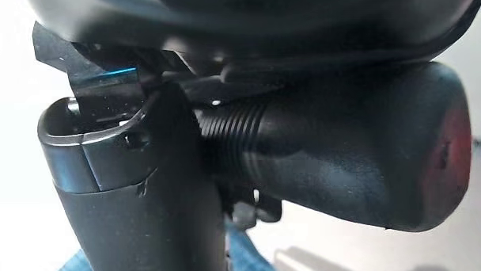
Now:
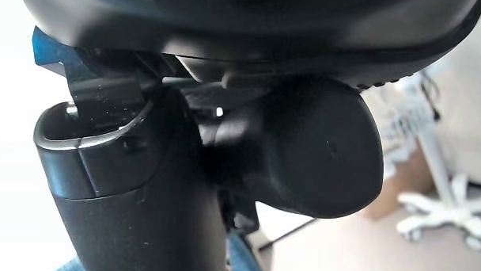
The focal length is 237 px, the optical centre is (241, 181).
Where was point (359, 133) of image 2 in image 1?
moved
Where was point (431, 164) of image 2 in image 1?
hidden
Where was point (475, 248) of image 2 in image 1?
hidden
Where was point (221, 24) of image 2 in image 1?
on the gripper
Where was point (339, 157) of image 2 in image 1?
moved
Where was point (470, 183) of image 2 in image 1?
hidden
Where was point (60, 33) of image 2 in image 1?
on the gripper
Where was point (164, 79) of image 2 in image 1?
on the gripper
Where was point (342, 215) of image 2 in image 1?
moved
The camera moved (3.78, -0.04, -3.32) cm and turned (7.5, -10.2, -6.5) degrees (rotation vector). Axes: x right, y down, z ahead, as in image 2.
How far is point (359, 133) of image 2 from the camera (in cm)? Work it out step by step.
Same point in image 1: it moved, so can't triangulate
Depth ≈ 6.3 cm
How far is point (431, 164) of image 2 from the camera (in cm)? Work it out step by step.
Same point in image 1: hidden, so can't triangulate
Depth ≈ 88.3 cm
